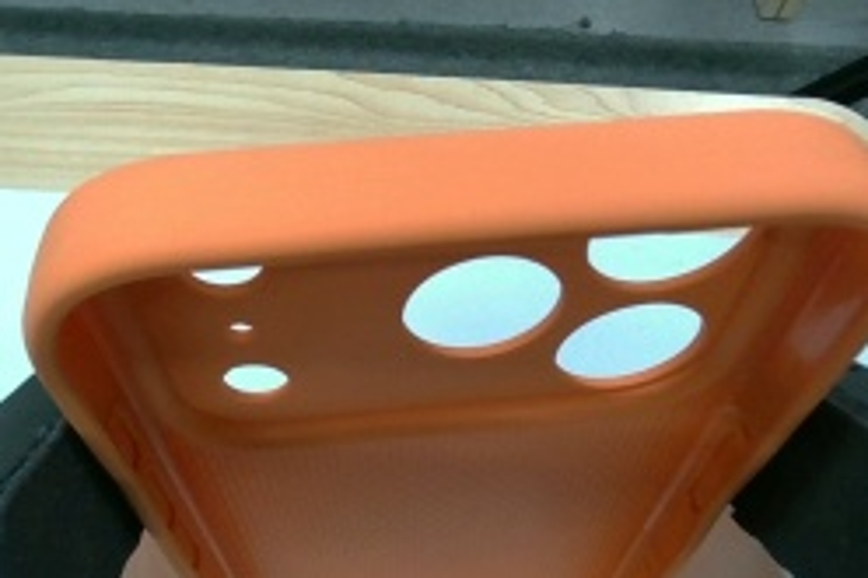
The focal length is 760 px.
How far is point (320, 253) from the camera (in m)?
0.054
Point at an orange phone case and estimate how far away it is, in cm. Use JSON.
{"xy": [425, 495], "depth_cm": 9.6}
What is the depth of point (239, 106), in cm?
31.9
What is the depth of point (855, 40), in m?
1.306
